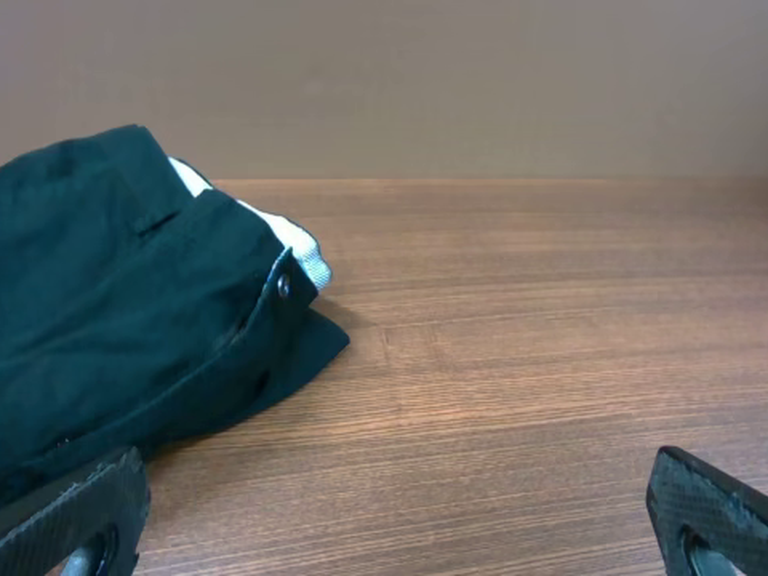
Input: Relative to my fingertips, how far to the side is the black garment at column 104, row 322, in cm? Format: JSON Use signs: + is right.
Output: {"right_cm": -15.1}
Input: Would the gripper still be short of the black garment at column 104, row 322 after advancing 8 cm in the direction it points? Format: JSON
Output: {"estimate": true}
